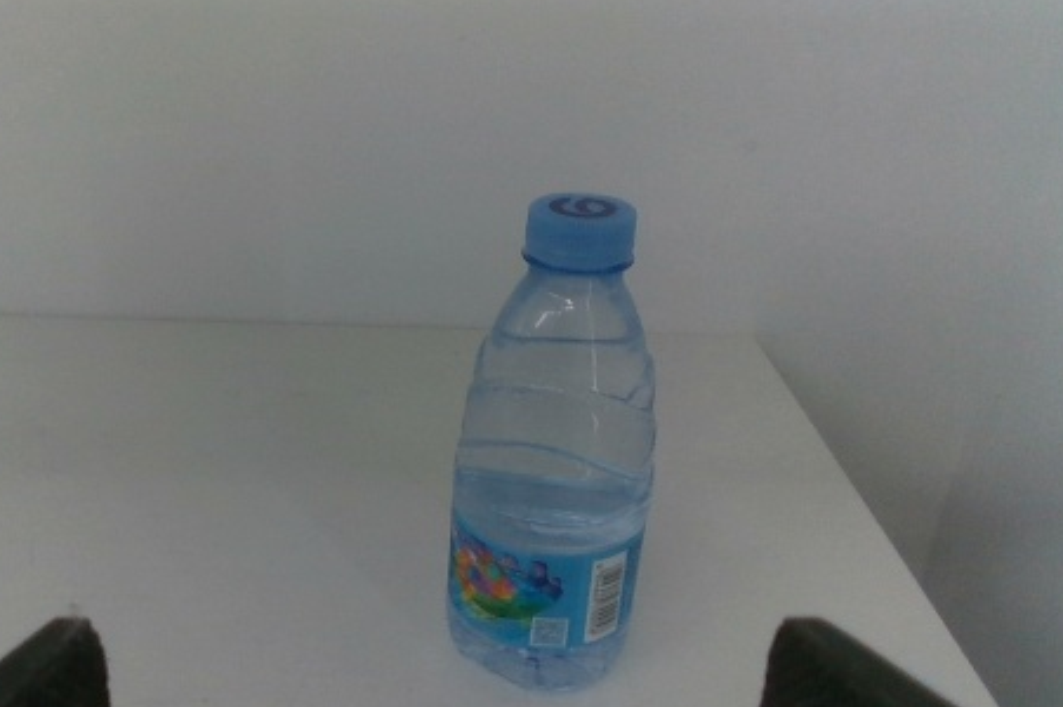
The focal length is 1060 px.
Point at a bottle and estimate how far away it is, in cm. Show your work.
Position in the image: (559, 425)
Endpoints: (462, 433), (650, 450)
Size in pixels = √((650 - 462)² + (450 - 433)²) = 189 px
Actual size ≈ 5.9 cm
Depth = focal length · actual size / size in pixels = 1060 · 5.9 / 189 = 33.1 cm
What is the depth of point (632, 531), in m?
0.348
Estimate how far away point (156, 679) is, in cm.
37.8
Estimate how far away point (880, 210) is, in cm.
60.7
